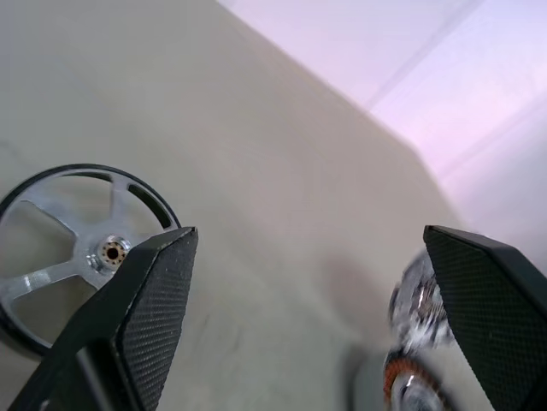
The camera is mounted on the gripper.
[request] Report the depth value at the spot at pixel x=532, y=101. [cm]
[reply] roughly 91 cm
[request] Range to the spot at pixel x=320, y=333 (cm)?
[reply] roughly 23 cm
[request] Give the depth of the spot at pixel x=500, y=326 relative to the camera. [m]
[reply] roughly 0.07 m
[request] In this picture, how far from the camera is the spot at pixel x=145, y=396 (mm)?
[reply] roughly 65 mm
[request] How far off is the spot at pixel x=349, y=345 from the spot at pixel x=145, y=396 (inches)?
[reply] roughly 8 in
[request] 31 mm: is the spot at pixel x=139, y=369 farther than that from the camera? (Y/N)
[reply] Y
